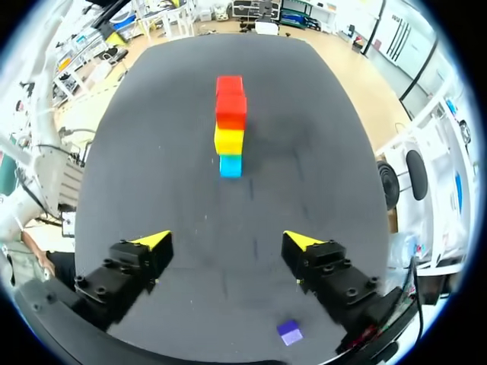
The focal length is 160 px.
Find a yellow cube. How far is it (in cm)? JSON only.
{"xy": [229, 140], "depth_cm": 17.1}
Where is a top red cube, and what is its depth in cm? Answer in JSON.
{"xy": [229, 85], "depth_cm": 16.0}
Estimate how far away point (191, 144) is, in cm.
26.9
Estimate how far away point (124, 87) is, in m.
0.348
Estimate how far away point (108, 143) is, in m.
0.280
